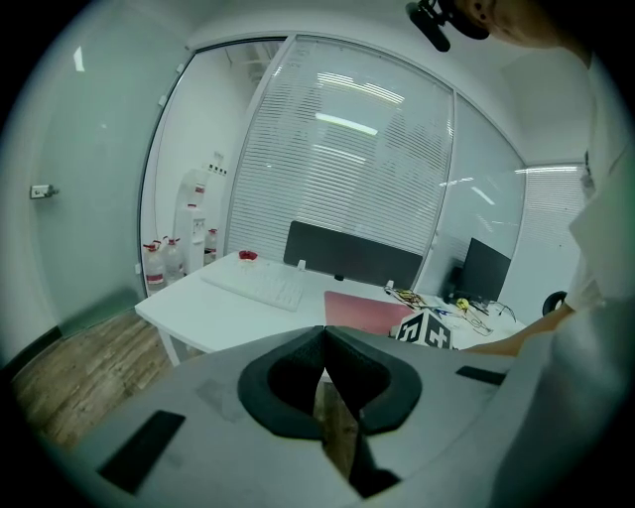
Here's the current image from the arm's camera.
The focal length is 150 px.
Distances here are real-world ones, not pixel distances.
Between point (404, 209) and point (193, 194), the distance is 2.045 m.
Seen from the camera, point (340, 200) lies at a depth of 0.759 m.
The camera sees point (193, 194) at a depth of 1.350 m.
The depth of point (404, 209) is 0.780 m.
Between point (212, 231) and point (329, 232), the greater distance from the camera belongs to point (212, 231).
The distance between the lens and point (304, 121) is 0.645 m.
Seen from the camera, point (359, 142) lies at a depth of 0.685 m.
